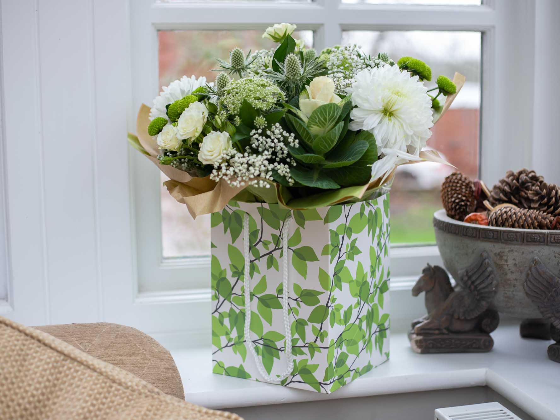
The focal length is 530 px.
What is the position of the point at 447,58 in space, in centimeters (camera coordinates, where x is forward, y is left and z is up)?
(116, -36, 33)

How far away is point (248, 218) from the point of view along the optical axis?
2.66 feet

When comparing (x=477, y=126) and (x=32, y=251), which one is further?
(x=477, y=126)

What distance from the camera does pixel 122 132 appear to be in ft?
3.27

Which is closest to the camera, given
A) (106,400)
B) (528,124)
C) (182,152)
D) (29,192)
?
(106,400)

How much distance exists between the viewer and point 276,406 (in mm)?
891

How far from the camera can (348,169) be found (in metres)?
0.73

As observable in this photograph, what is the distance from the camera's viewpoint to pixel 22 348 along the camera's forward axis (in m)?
0.53

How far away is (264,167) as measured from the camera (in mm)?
685

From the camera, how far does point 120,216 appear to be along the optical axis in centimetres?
101

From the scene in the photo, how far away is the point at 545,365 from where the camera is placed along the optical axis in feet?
3.09

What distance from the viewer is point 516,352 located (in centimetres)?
100

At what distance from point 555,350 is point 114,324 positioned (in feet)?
2.47

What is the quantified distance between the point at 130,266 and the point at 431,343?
1.91 feet

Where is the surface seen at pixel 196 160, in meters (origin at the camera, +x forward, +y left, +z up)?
(0.76, 0.12, 0.07)

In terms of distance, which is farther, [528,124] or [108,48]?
[528,124]

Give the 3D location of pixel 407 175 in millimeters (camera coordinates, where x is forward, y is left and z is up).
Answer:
(1184, -283, 78)

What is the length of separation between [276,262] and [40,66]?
22.2 inches

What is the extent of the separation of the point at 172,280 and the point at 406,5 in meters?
0.75

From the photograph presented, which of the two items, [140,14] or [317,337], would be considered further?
[140,14]

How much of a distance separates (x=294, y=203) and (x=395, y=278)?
0.51 metres

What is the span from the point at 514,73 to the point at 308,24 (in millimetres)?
466

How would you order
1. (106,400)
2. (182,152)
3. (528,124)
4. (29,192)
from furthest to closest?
(528,124)
(29,192)
(182,152)
(106,400)
